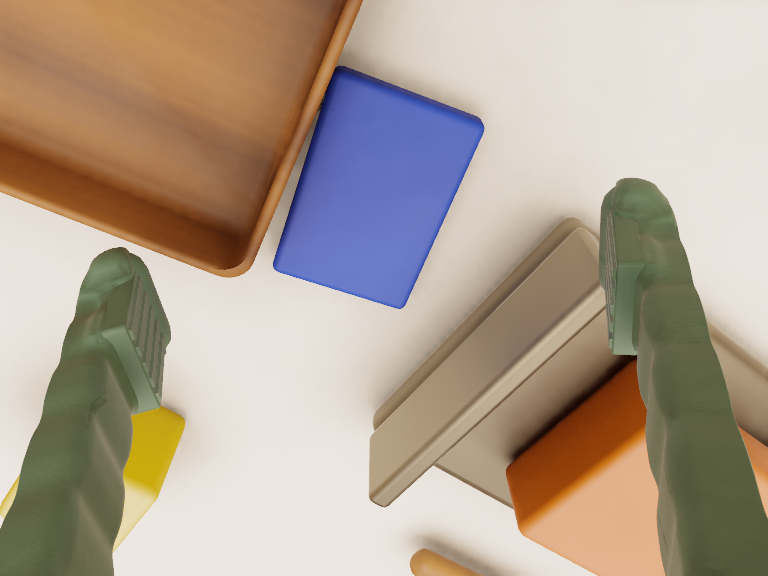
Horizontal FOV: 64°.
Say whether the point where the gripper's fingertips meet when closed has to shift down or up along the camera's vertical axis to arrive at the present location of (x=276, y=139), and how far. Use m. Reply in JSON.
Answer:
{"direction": "up", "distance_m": 0.045}

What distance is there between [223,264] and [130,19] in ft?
0.27

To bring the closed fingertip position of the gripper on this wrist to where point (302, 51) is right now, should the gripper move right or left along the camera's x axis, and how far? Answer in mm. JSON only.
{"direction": "left", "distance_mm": 24}

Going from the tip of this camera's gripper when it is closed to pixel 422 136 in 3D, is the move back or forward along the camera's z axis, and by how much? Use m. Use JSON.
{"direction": "forward", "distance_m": 0.033}

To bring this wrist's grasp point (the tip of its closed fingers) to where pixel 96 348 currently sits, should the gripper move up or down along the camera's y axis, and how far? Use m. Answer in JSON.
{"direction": "down", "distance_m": 0.021}

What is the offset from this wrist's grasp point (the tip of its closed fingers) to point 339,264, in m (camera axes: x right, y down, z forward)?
(-0.014, -0.002, 0.057)

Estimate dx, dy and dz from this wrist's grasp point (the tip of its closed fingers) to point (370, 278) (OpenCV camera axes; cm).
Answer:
(-0.2, 0.3, 6.0)

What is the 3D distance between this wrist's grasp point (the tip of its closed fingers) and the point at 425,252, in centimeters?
5.9

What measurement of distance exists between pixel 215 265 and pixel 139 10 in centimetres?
8.4

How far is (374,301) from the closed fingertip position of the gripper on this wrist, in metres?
0.07

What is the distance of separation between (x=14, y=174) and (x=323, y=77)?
0.352 feet

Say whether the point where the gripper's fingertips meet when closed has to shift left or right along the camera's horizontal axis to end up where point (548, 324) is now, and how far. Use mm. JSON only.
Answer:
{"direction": "right", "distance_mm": 57}

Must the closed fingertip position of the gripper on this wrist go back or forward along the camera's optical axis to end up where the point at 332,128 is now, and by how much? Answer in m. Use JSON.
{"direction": "forward", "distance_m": 0.031}

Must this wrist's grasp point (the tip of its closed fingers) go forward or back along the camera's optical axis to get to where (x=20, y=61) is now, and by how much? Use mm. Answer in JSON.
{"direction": "forward", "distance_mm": 25}

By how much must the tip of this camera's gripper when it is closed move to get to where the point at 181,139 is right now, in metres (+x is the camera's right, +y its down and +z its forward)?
(-0.068, -0.045, 0.038)

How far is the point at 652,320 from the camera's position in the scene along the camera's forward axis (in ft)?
0.39

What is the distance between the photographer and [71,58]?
20.1 centimetres

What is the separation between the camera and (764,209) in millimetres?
237

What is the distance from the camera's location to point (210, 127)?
213mm

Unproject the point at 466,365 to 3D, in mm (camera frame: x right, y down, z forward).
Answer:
(31, 30, 234)
